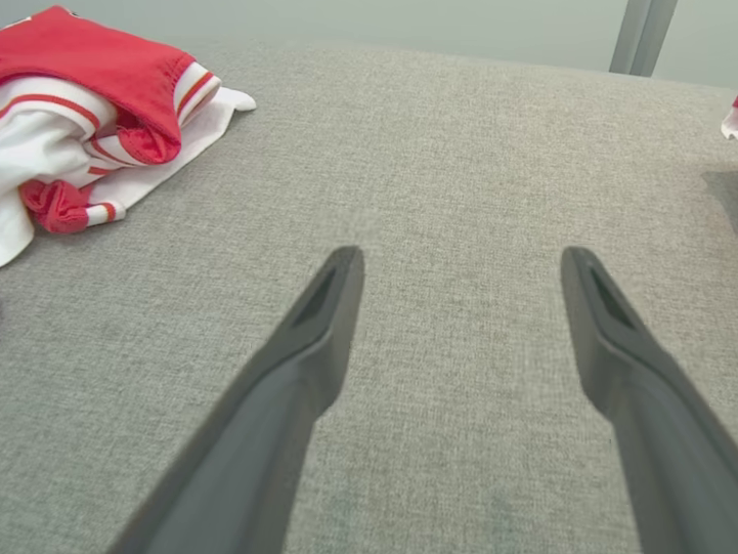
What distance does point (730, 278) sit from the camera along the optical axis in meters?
0.202

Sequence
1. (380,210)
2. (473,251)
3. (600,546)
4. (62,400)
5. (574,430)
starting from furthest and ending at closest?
(380,210) → (473,251) → (62,400) → (574,430) → (600,546)

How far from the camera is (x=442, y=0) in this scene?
653mm

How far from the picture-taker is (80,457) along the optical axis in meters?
0.177

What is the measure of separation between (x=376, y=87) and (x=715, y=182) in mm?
225

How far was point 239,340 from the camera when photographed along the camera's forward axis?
0.200 m

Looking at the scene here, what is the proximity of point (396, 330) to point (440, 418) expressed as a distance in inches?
1.54

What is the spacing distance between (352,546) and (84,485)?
0.086 meters

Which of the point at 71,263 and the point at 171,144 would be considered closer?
the point at 71,263

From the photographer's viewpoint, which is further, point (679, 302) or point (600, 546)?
point (679, 302)

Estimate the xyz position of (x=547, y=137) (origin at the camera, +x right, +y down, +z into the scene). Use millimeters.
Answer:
(108, -85, 286)

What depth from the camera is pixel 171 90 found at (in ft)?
0.859

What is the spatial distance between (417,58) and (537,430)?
1.046ft

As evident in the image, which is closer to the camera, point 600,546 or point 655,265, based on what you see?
point 600,546

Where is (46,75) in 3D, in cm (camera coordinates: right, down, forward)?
(-13.7, -8.7, 22.6)

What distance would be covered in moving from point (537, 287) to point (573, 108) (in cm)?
17.7

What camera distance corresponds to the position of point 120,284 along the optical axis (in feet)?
0.731

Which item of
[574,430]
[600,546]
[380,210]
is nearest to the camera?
[600,546]

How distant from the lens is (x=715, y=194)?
9.54 inches

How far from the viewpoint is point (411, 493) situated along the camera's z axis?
6.33 inches

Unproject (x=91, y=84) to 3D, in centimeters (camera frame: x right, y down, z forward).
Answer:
(-12.0, -8.4, 22.8)

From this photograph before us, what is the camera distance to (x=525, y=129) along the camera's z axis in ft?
0.965

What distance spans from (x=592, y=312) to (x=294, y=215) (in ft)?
0.602
